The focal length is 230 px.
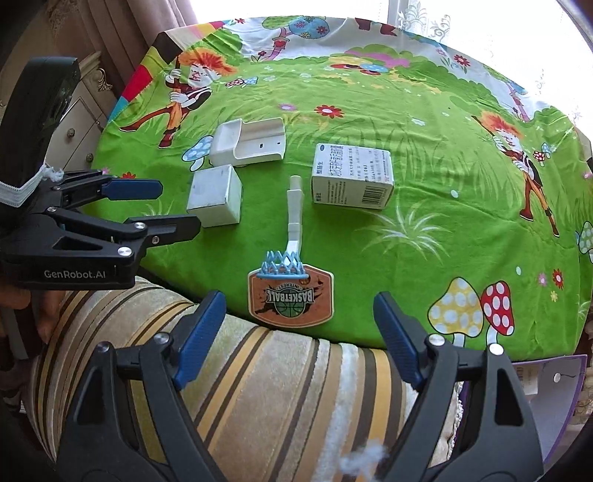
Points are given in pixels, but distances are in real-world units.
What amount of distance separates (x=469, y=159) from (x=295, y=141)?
0.756ft

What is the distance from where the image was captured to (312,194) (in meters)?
0.202

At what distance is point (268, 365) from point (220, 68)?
0.501 meters

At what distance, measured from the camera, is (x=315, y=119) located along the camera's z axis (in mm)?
269

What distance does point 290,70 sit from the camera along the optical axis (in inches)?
13.73

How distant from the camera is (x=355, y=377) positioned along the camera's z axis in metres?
0.113

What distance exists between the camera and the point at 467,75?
326mm

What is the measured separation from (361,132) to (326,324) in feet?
0.710

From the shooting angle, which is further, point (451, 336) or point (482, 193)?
point (482, 193)

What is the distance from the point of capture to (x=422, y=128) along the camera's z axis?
0.256 meters

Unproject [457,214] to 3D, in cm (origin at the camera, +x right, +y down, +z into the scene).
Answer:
(16.4, -1.7, 19.7)

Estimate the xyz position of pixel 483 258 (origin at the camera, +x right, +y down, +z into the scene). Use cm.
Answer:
(18.3, 2.9, 17.3)

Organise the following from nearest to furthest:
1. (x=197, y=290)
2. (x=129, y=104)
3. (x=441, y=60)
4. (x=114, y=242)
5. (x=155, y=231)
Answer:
(x=114, y=242), (x=155, y=231), (x=197, y=290), (x=129, y=104), (x=441, y=60)

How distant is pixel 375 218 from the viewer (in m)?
0.201

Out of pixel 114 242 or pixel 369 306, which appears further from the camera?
pixel 369 306

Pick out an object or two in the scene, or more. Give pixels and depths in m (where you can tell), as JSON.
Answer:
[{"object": "printed carton", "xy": [352, 178], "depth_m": 0.174}, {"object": "small white box", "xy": [215, 197], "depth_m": 0.181}, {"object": "toy basketball hoop", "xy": [291, 293]}, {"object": "white holder", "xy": [248, 145], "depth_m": 0.252}, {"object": "striped cushion", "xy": [267, 393], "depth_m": 0.098}, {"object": "purple-edged box", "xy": [556, 400]}]

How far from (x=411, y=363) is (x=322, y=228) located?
14.6 centimetres

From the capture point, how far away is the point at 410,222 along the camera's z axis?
19.7 centimetres
